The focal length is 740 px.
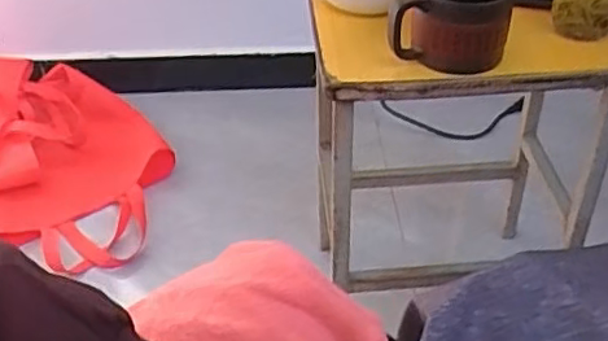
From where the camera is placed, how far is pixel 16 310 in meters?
0.315

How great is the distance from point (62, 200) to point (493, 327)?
880 mm

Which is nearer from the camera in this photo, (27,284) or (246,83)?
(27,284)

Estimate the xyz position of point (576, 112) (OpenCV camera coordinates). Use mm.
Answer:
(449, -96, 1204)

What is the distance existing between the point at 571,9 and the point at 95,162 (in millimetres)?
902

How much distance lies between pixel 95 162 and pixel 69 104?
0.162 metres

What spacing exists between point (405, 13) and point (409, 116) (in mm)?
683

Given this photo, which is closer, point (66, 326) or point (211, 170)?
point (66, 326)

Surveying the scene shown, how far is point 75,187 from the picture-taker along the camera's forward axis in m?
1.320

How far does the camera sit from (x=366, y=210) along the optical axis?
3.887 feet

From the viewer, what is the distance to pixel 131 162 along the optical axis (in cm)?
131.8

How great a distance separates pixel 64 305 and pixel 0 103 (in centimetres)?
121.2

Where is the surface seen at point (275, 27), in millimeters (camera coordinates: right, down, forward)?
(-69, -346, 1794)

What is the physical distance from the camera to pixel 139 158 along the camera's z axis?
51.54 inches

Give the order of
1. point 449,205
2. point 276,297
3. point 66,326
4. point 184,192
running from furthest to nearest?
point 184,192, point 449,205, point 276,297, point 66,326

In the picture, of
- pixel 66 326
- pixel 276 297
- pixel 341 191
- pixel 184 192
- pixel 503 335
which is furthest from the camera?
pixel 184 192

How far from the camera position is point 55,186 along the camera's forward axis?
1.305 meters

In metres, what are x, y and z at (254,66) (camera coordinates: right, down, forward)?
(-0.102, -0.216, 1.539)

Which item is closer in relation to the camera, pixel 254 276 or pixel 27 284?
pixel 27 284

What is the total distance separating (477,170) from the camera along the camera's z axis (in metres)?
1.091

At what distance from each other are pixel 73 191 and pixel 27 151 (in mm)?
114

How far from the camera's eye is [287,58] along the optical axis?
1517 millimetres

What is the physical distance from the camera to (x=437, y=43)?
0.729 m
